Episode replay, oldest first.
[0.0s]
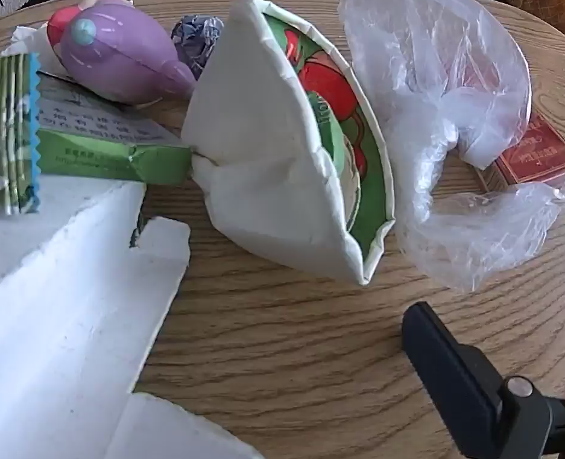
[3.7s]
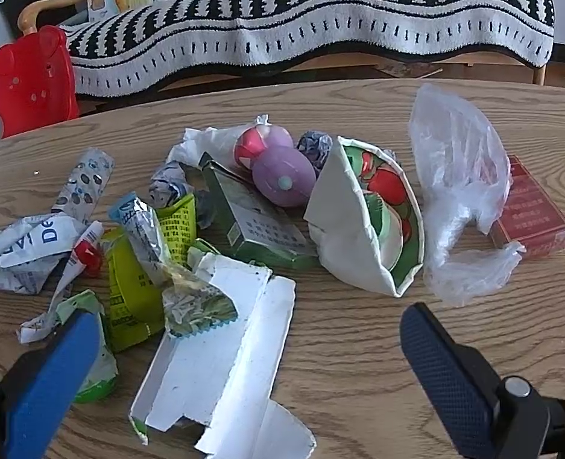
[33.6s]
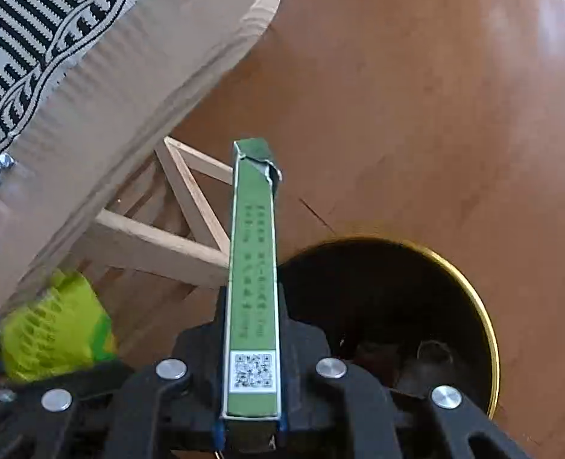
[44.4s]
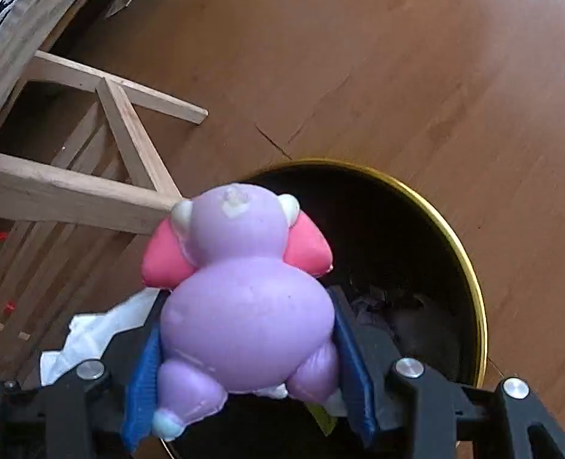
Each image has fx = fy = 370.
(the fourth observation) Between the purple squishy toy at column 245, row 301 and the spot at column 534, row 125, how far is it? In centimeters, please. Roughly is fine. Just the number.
54

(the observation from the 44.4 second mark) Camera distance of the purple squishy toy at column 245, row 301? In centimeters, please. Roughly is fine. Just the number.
10

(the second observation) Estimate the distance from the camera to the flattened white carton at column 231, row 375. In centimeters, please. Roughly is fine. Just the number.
16

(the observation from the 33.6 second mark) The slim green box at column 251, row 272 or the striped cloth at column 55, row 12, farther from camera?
striped cloth

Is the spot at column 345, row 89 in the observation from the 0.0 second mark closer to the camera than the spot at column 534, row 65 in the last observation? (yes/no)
yes

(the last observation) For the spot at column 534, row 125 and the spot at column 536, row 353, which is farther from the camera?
spot at column 534, row 125

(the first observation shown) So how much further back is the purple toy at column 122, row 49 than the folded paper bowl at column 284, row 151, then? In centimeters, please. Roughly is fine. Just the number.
3

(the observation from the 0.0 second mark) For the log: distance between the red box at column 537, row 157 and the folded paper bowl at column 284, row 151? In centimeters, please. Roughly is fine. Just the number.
13

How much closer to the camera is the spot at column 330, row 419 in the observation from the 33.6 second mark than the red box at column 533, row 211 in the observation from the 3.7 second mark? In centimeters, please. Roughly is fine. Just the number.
13

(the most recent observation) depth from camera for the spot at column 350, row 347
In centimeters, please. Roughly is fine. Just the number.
10

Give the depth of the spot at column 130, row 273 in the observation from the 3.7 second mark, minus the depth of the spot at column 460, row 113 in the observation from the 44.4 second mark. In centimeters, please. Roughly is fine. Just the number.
-31

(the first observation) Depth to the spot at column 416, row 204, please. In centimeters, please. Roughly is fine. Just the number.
13

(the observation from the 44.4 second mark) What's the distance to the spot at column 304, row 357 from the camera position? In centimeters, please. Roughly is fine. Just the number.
11

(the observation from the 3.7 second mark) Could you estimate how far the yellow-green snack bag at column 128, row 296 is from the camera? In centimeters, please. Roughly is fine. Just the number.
19

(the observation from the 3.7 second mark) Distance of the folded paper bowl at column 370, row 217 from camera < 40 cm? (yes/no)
yes

